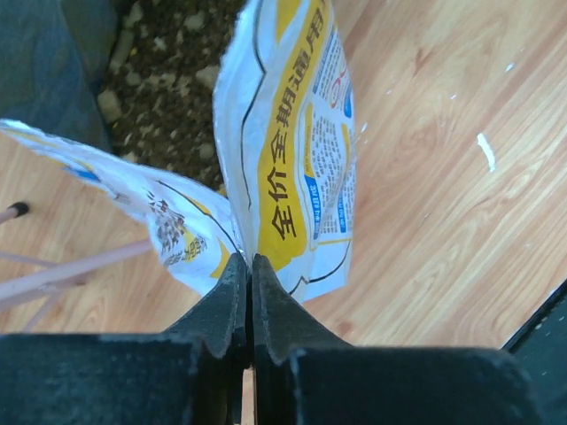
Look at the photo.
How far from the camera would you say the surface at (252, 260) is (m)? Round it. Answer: 0.13
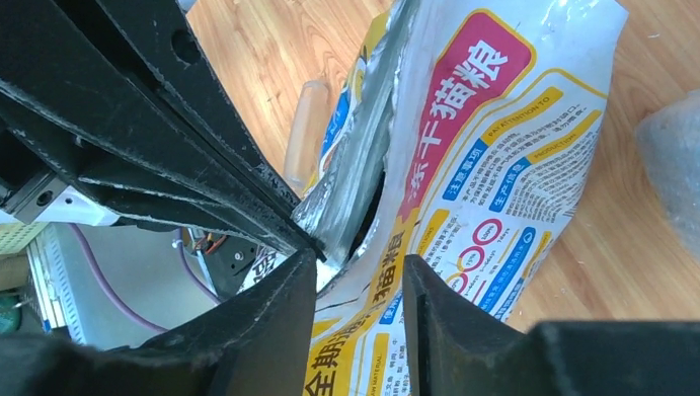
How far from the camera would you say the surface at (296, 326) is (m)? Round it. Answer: 0.12
